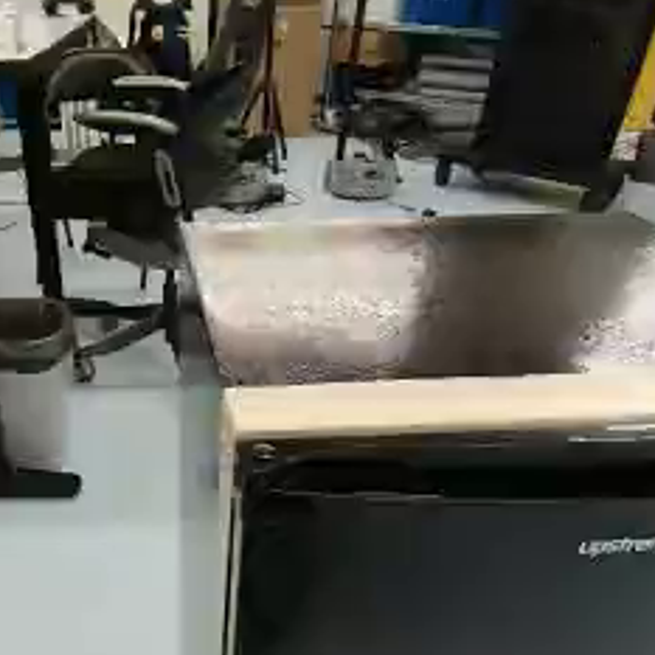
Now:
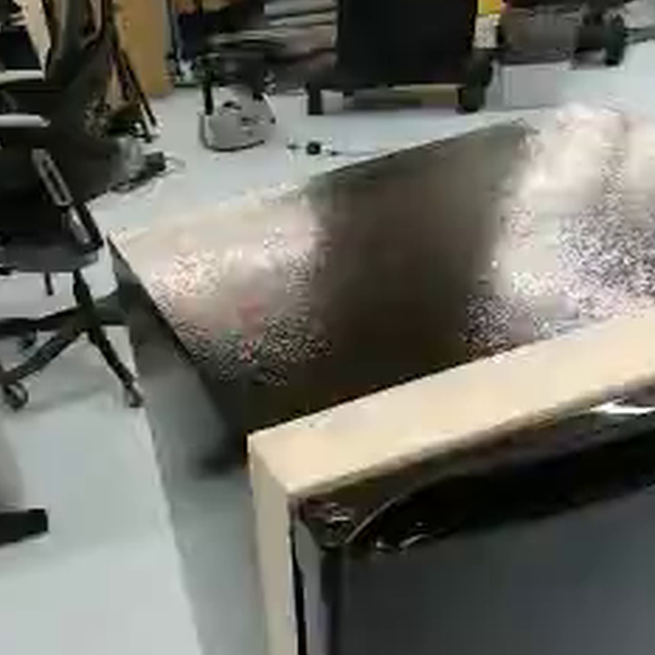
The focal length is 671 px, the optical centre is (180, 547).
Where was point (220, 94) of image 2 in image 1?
[354, 144]
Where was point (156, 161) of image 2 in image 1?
[276, 192]
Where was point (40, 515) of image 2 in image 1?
[75, 481]
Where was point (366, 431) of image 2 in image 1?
[315, 405]
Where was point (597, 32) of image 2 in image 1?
out of view
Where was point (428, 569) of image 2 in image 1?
[329, 518]
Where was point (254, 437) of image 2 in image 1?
[229, 391]
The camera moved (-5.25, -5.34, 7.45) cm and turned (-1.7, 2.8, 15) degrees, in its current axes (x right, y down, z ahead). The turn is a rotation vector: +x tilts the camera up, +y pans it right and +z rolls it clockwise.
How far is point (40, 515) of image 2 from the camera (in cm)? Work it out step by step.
Match in image 1: (75, 481)
Lens distortion: small
Corrected for the turn = (75, 481) rotated by (1.7, -2.8, -15) degrees = (25, 494)
Parallax in y = 494 - 515 = -21 px
Pixels from centre = 494 - 547 = -53 px
Depth = (focal length * move down - pixels from centre * move ahead) / parallax = (671 * (-5.34) - (-53) * 7.45) / (-21) = (-3583.14 - (-394.85)) / (-21) = -3188.29 / (-21) = 151.8 cm
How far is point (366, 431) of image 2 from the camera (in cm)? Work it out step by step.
Match in image 1: (315, 405)
Lens distortion: small
Corrected for the turn = (315, 405) rotated by (1.7, -2.8, -15) degrees = (239, 359)
Parallax in x = 239 - 366 = -127 px
Pixels from centre = 239 - 180 = 59 px
Depth = (focal length * move right - pixels from centre * move ahead) / parallax = (671 * (-5.25) - 59 * 7.45) / (-127) = (-3522.75 - 439.55) / (-127) = -3962.3 / (-127) = 31.2 cm
